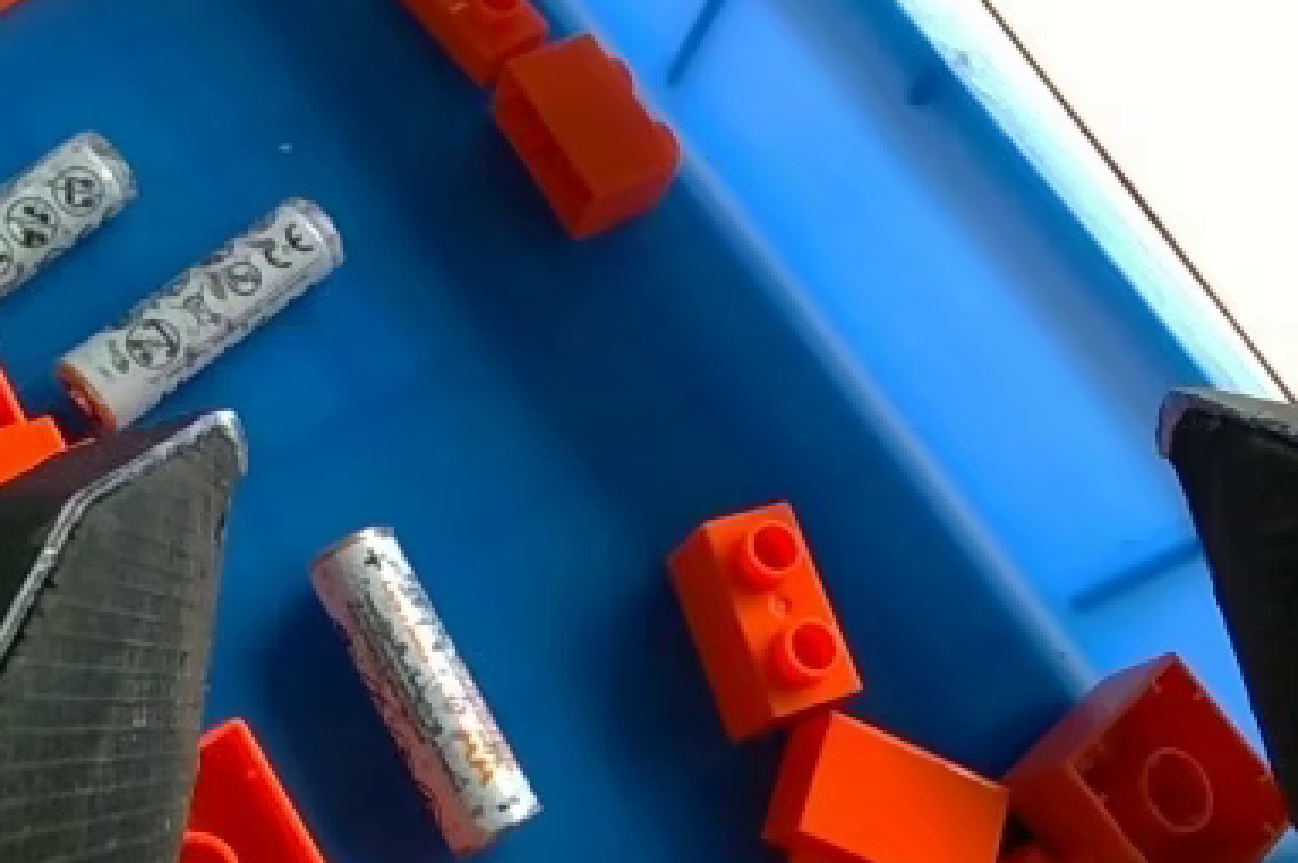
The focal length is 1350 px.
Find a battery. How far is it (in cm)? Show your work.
Location: (436, 715)
Endpoints: (343, 539), (499, 833)
Apparent size = sqrt((499 - 343)^2 + (833 - 539)^2) = 333 px
True size: about 4.4 cm
Distance from the camera = focal length * true size / apparent size = 1350 * 4.4 / 333 = 17.8 cm
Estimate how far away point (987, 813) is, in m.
0.189
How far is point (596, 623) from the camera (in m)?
0.204
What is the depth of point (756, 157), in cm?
23.5
